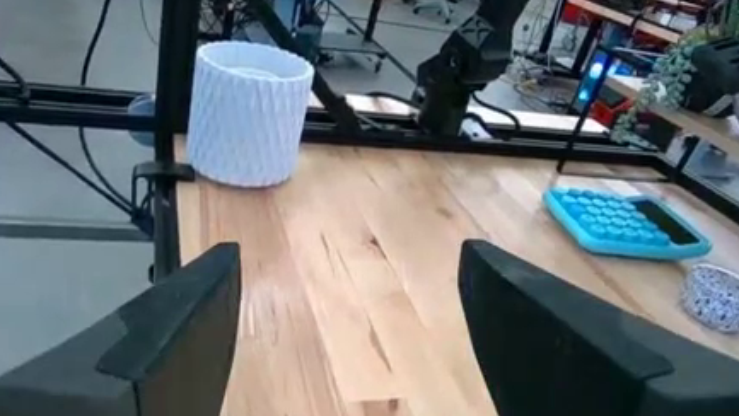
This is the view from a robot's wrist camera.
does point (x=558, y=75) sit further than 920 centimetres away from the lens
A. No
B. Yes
A
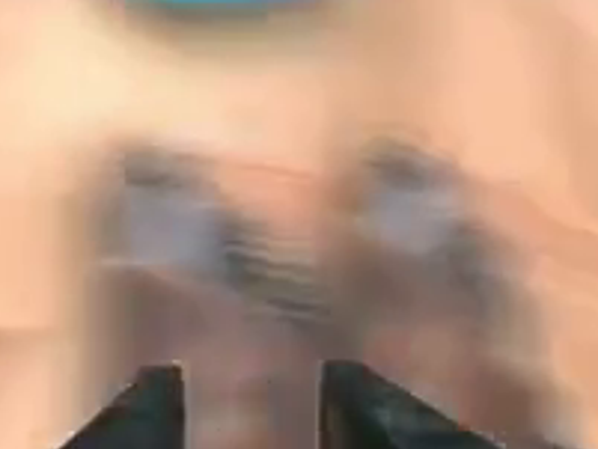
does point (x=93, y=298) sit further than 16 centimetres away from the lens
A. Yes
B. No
A
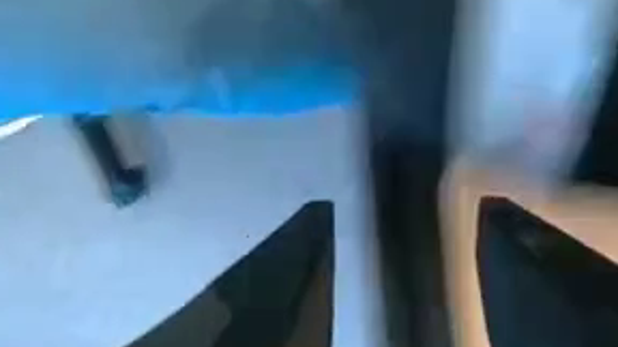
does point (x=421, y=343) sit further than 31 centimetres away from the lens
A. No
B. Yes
A
